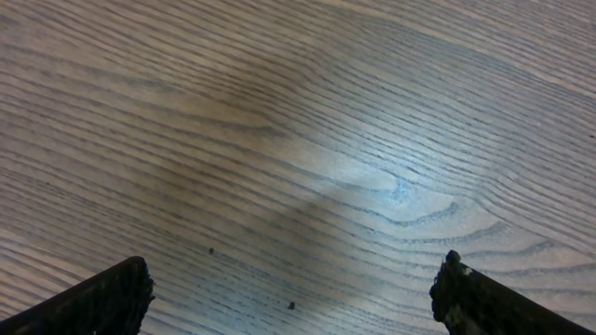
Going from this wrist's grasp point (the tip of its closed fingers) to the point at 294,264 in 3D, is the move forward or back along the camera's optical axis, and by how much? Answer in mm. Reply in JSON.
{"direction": "forward", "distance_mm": 89}

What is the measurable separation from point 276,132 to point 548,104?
0.17 m

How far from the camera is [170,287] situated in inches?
7.24

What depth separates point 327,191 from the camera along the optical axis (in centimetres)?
18.5

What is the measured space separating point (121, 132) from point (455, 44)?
8.45 inches

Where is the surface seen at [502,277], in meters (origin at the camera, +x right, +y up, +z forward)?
(0.125, -0.067, 0.184)

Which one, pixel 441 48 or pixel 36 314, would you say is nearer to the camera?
pixel 36 314

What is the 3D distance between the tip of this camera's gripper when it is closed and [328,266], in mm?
95

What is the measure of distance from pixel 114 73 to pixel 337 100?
14.0 centimetres

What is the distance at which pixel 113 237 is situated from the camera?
0.605ft

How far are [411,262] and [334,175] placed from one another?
2.80 inches

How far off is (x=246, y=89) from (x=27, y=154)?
14.1cm

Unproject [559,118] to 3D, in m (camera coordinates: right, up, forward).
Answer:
(0.162, 0.031, 0.186)

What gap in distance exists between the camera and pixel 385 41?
0.19 meters

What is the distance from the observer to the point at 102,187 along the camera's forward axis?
7.28 inches

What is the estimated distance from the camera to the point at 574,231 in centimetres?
18.5

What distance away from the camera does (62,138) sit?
7.31 inches

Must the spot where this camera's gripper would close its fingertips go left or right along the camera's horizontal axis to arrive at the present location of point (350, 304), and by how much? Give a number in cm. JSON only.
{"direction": "right", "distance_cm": 3.2}

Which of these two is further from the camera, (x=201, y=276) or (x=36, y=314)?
(x=201, y=276)

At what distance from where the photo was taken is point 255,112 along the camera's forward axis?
0.19m

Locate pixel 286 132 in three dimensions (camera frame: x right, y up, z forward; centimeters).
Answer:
(-0.8, 2.2, 18.6)

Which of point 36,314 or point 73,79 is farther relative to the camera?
point 73,79

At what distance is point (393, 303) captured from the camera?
0.18 meters

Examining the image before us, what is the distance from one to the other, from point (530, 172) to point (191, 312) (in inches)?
8.89

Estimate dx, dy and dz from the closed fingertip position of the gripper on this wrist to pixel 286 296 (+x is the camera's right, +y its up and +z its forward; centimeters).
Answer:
(-0.7, -4.4, 8.9)
